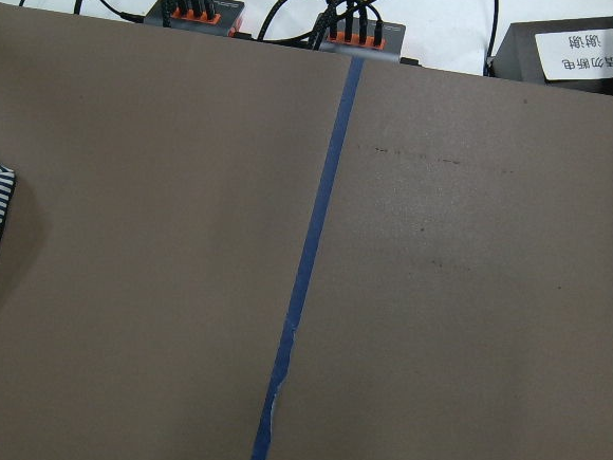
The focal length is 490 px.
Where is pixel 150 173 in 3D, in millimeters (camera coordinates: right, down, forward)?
(-121, -43, 380)

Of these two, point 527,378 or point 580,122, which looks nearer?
point 527,378

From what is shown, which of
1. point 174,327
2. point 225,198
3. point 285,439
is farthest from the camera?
point 225,198

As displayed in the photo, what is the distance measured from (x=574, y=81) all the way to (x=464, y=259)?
20.0 centimetres

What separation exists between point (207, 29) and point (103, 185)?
218 millimetres

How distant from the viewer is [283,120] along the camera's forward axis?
0.39m

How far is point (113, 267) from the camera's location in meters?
0.36

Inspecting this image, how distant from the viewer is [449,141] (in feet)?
1.22

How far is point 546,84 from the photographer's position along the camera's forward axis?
0.42 m

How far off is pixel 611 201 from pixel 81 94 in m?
0.42

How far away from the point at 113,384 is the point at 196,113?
8.35 inches

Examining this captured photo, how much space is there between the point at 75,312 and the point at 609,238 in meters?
0.38

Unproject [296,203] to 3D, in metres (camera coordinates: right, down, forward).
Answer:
(-0.007, -0.020, 0.365)

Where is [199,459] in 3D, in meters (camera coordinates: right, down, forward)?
(-0.070, 0.149, 0.315)

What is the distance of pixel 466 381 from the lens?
320 mm

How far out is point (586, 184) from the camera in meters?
0.35

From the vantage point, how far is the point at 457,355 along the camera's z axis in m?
0.33

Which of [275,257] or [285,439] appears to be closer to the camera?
[285,439]

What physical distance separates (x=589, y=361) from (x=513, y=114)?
0.609ft

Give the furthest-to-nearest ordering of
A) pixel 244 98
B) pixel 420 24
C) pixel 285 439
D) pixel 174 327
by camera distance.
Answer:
pixel 420 24, pixel 244 98, pixel 174 327, pixel 285 439

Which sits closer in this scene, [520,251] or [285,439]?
[285,439]

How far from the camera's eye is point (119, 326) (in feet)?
1.13

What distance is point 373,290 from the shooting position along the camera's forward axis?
13.45 inches
